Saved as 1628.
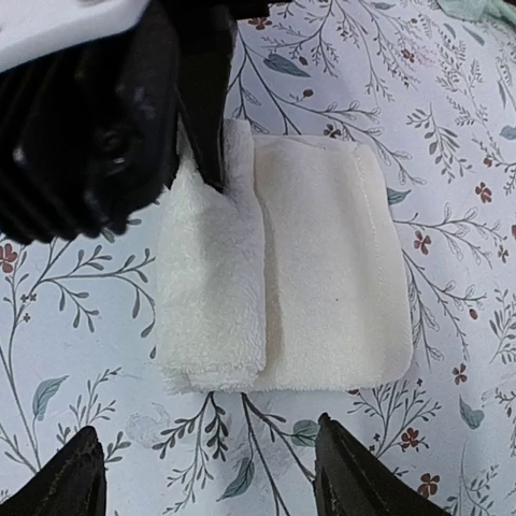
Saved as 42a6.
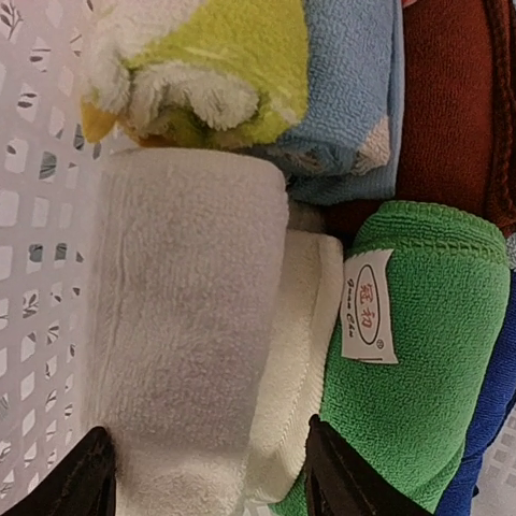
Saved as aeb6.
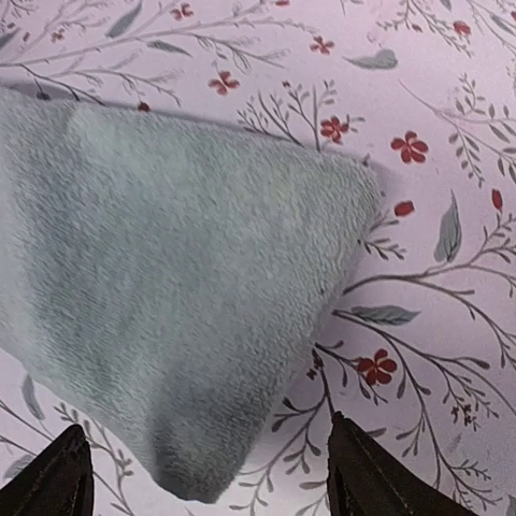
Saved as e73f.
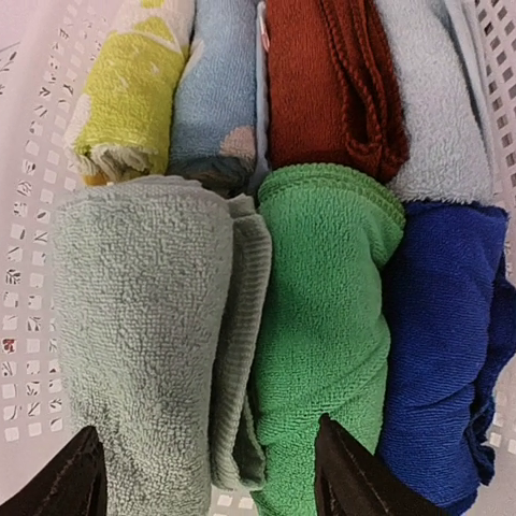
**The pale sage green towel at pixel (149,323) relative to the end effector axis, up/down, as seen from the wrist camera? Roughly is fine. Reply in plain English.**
About 0.02 metres up.

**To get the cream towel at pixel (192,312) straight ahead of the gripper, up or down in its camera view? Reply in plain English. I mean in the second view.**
Shift up.

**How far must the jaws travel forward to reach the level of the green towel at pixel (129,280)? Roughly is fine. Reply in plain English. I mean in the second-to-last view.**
The green towel at pixel (129,280): 0.06 metres.

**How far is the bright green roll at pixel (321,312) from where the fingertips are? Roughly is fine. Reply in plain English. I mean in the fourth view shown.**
Around 0.06 metres, I'd say.

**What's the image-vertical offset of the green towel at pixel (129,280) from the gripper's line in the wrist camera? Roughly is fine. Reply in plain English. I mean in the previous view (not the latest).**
Nudge it 0.02 metres up.

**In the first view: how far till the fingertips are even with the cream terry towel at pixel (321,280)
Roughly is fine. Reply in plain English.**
0.08 metres more.

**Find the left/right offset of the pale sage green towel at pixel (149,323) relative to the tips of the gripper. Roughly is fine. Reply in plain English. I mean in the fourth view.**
Around 0.02 metres to the left.

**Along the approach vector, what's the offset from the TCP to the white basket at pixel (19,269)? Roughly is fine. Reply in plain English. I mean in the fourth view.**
The white basket at pixel (19,269) is 0.07 metres ahead.

